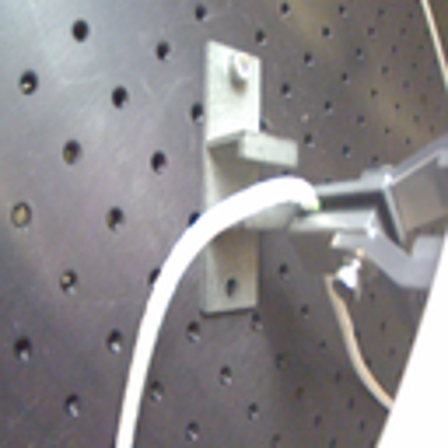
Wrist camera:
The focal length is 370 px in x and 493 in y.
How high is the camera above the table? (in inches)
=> It's 5.1 in up.
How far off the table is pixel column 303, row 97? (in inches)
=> Its height is 0.0 in.
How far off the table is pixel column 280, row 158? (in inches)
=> It's 1.1 in up.
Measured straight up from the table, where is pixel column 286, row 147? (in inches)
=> Its height is 1.1 in.
